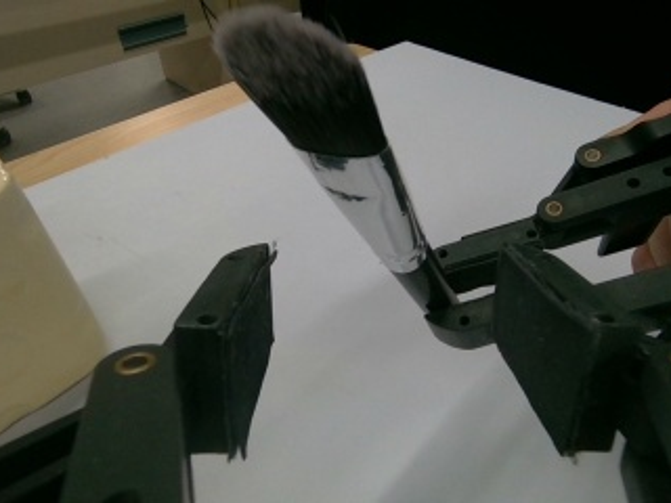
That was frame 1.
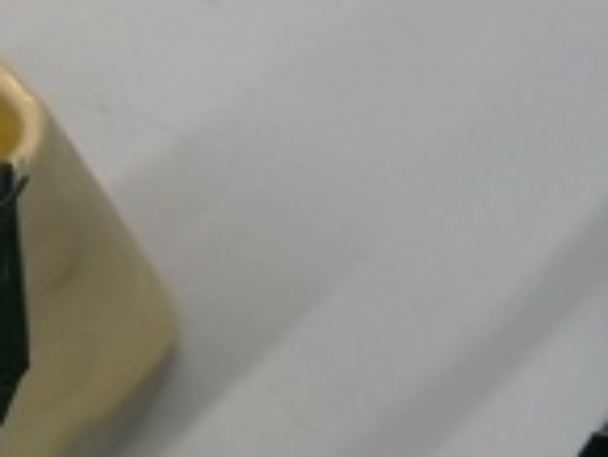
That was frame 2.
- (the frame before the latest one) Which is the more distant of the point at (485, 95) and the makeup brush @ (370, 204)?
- The point at (485, 95)
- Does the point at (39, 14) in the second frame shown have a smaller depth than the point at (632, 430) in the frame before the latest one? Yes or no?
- No
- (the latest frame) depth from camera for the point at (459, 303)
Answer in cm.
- 27.7cm
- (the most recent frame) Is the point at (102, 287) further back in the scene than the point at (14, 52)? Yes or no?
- No
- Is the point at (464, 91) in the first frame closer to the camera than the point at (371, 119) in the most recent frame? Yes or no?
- No
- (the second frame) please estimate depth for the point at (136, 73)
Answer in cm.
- 35.2cm
